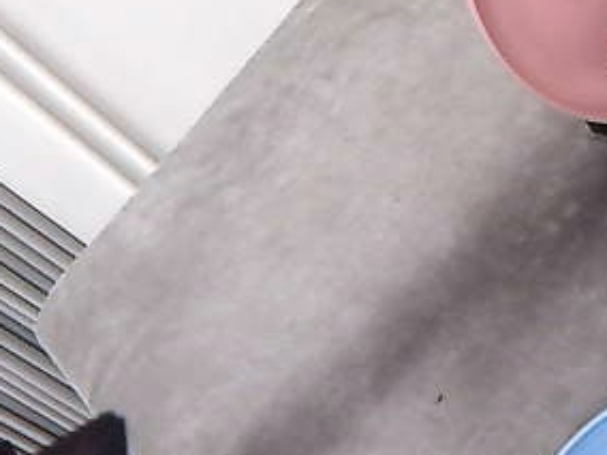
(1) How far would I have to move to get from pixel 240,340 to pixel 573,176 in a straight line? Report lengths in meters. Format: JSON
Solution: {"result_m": 0.269}
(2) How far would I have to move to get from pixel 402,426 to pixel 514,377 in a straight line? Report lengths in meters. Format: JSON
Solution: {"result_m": 0.074}
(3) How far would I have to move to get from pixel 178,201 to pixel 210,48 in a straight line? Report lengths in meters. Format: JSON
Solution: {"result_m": 0.868}
